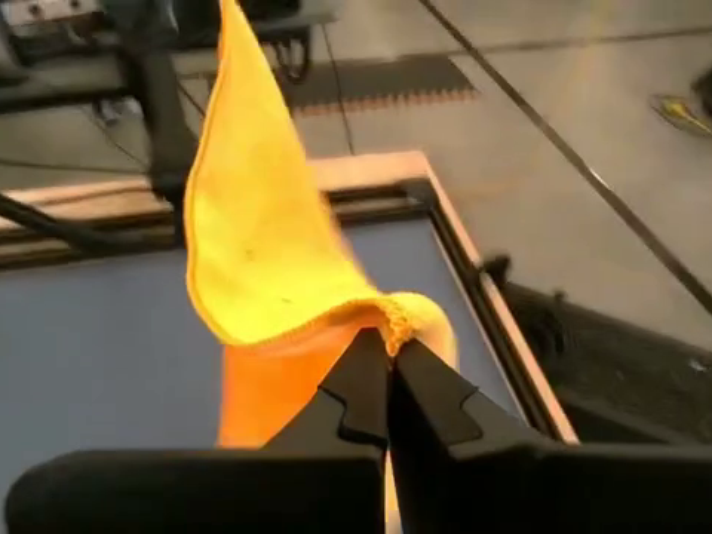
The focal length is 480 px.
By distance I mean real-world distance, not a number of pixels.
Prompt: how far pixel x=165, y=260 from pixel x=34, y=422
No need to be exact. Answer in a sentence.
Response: That's roughly 29 centimetres.

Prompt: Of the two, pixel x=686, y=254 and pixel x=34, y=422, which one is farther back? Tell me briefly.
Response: Pixel x=686, y=254, by depth.

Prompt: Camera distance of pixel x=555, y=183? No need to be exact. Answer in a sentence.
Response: The depth is 246 centimetres.

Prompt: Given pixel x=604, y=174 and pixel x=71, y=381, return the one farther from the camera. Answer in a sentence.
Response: That's pixel x=604, y=174.

